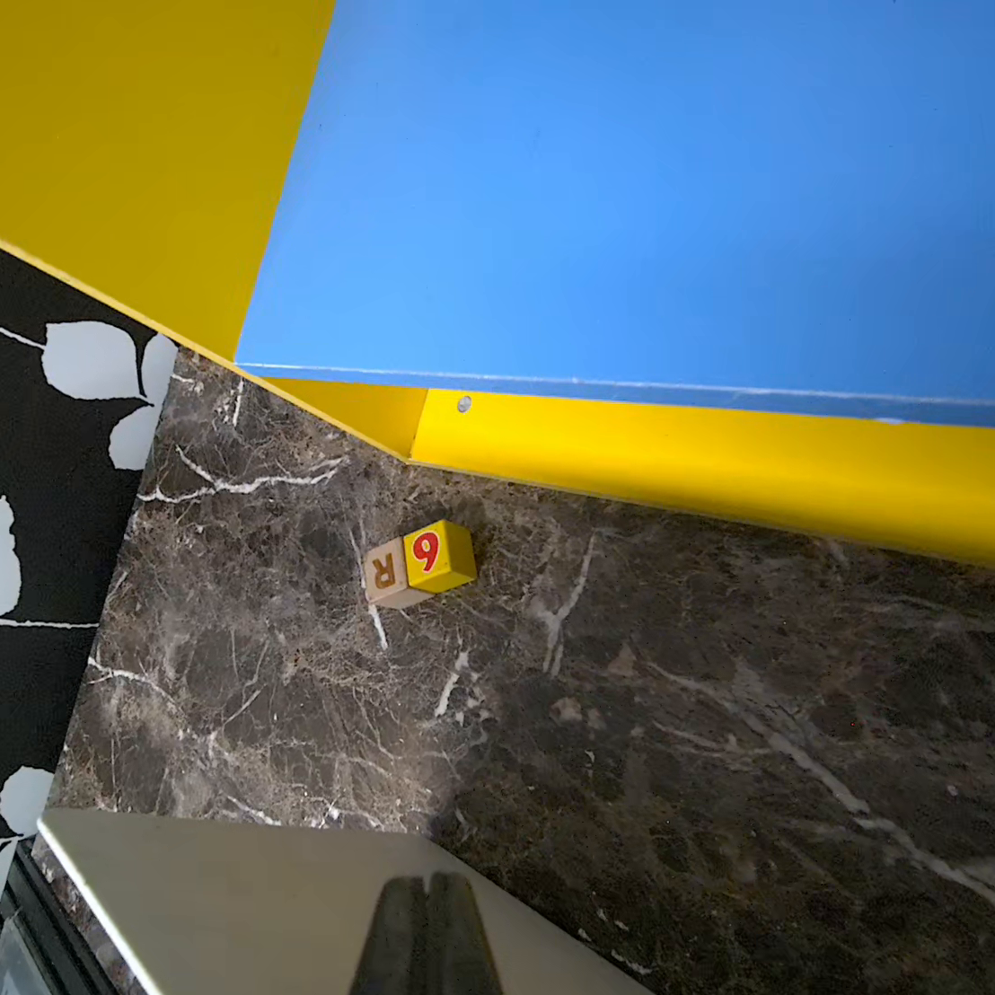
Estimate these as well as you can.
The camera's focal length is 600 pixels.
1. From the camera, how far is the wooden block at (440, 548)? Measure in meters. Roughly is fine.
0.33 m or so.
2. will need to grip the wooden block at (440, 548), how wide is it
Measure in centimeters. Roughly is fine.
4 cm or so.
